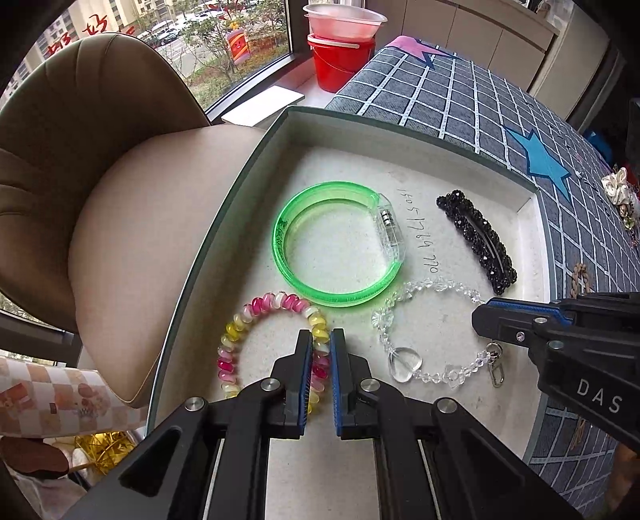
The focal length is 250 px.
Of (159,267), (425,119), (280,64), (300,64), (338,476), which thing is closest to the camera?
(338,476)

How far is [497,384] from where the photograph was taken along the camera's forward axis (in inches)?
4.70

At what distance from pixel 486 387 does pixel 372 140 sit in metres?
0.188

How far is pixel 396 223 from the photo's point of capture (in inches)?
5.88

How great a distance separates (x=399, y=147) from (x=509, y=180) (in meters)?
0.093

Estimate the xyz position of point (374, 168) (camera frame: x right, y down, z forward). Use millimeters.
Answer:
(38, -78, 169)

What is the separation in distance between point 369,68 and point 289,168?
214mm

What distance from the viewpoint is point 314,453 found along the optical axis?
0.360ft

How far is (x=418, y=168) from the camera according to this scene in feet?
0.552

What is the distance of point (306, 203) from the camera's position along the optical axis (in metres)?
0.157

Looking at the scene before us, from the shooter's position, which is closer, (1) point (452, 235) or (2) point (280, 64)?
(1) point (452, 235)

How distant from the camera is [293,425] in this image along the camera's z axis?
0.220ft

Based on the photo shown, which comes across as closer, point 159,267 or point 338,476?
point 338,476

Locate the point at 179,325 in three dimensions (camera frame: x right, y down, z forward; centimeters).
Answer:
(-7.1, 2.6, 10.5)

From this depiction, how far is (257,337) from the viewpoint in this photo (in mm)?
132

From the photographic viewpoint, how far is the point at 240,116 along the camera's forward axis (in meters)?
0.736

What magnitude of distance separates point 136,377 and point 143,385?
1.4 cm

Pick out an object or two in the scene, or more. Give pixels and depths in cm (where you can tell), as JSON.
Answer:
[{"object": "shallow grey box", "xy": [344, 168], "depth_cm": 16.9}, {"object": "black beaded hair clip", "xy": [476, 240], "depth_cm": 14.3}, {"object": "brown chair", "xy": [120, 160]}, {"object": "red bucket", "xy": [340, 64], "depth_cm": 87.2}, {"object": "green bangle", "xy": [280, 240]}]
